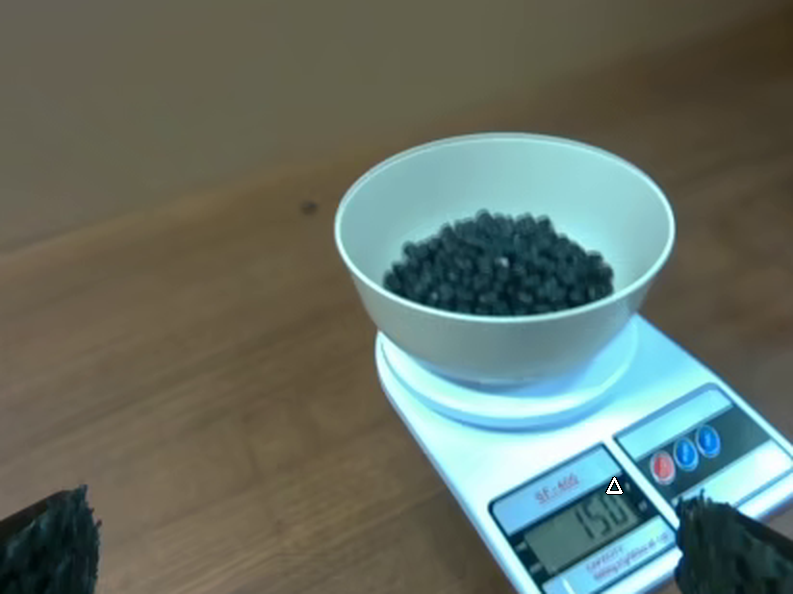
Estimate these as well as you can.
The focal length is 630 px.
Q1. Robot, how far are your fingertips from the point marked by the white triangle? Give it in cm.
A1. 22.1

